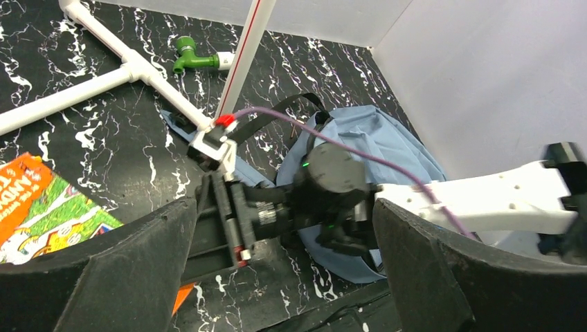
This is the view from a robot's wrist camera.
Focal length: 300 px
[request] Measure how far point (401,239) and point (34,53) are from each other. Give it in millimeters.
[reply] 655 mm
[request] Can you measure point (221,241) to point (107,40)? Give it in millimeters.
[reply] 489 mm
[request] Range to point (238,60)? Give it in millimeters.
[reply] 405 mm
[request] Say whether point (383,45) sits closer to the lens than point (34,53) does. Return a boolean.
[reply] false
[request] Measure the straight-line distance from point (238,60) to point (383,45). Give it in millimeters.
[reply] 810 mm
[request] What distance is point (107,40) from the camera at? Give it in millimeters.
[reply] 553 mm
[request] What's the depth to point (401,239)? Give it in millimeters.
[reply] 113 mm
